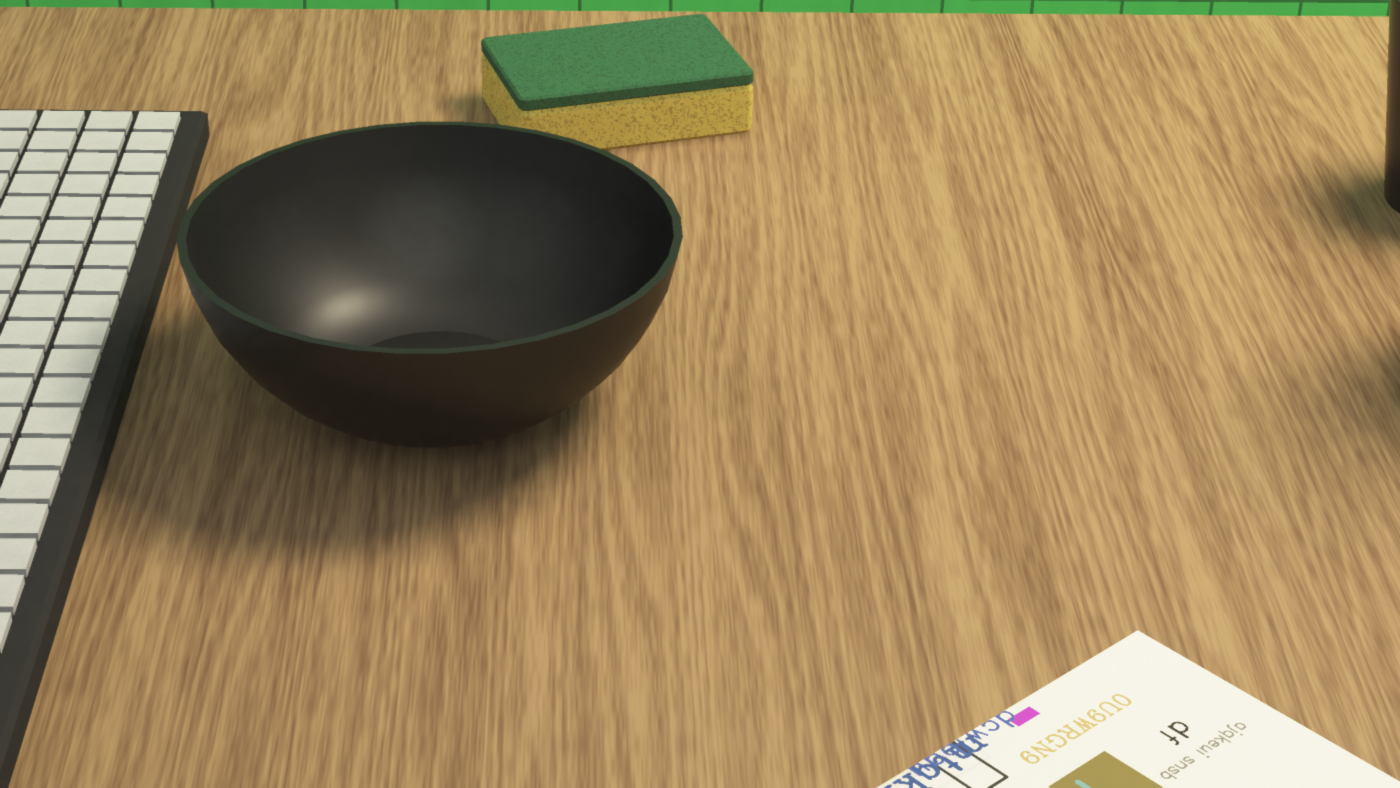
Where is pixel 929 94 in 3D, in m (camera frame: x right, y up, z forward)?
(0.098, 0.128, 1.121)

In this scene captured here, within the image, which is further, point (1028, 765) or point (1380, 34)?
point (1380, 34)

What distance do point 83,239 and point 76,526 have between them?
182 millimetres

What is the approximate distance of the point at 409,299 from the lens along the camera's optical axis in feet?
3.072

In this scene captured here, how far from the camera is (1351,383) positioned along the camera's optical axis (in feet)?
3.017

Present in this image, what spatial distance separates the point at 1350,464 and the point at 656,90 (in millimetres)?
333

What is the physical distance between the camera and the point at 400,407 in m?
0.817

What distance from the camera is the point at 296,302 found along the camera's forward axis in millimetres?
915

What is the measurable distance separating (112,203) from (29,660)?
0.279 metres

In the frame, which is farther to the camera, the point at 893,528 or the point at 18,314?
the point at 18,314

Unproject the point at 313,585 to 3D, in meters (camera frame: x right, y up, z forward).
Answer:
(-0.118, -0.058, 0.800)

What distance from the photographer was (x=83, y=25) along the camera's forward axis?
45.81 inches

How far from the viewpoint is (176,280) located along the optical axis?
96.4cm

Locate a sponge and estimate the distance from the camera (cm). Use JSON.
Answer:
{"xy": [620, 82], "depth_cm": 105.7}

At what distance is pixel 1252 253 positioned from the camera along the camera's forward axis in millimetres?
1002

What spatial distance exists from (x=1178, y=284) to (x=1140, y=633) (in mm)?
227

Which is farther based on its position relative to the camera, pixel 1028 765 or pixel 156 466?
pixel 156 466

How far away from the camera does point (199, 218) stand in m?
0.878
